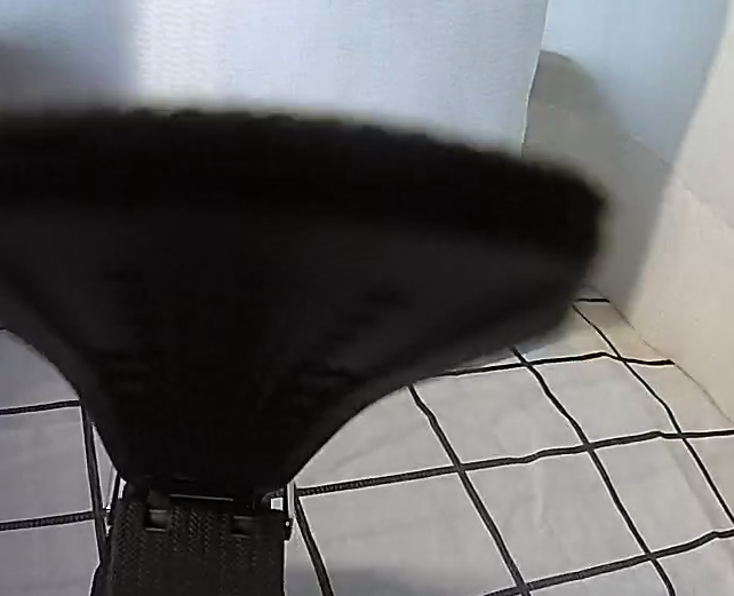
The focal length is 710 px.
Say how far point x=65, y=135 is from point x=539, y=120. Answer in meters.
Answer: 0.250 meters
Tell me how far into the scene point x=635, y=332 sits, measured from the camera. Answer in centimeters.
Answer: 27.4 centimeters
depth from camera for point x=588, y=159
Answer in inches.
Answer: 10.8 inches
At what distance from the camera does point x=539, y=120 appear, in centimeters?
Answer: 26.4 centimeters
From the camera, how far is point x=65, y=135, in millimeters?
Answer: 37 millimeters
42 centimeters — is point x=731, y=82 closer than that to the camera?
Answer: Yes
